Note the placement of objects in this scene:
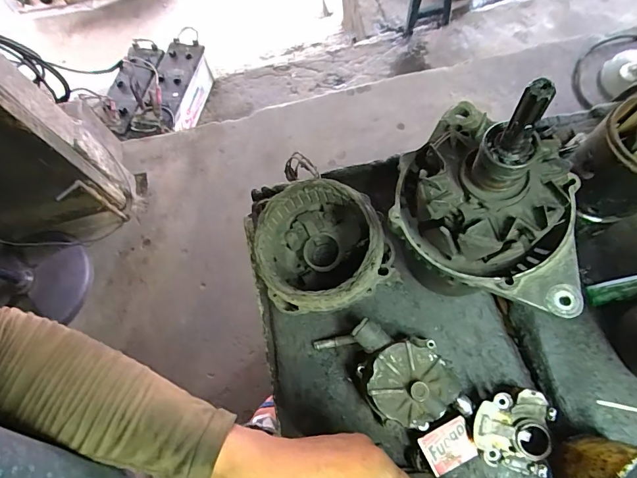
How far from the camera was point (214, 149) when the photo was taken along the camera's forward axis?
1.67 metres

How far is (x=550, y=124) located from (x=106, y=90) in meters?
2.04

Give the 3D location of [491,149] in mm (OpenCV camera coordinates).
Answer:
(110, -56, 247)

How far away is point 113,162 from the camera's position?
1493mm

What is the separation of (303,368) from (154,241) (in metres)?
1.23

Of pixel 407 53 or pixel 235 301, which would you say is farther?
pixel 407 53

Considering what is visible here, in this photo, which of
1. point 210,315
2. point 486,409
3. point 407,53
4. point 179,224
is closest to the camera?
point 486,409

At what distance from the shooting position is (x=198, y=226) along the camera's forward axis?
5.007ft

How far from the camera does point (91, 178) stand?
4.350 feet

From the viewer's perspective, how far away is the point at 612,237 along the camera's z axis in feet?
1.50

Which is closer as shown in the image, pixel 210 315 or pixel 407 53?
pixel 210 315

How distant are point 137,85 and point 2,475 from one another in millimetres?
1900

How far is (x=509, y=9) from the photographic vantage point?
211.7cm

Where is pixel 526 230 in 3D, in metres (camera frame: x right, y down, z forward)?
(0.146, -0.006, 0.273)

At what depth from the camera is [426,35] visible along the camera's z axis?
211.1 centimetres

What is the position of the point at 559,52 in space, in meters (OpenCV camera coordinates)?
(0.980, -0.758, 1.587)

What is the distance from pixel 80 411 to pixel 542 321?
446 millimetres

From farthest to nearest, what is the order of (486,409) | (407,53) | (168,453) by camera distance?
(407,53) → (486,409) → (168,453)

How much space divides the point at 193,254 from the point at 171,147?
19.47 inches

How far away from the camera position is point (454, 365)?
17.28 inches

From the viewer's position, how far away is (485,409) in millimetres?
384

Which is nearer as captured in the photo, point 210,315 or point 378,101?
point 210,315

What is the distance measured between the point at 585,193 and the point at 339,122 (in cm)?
139.4
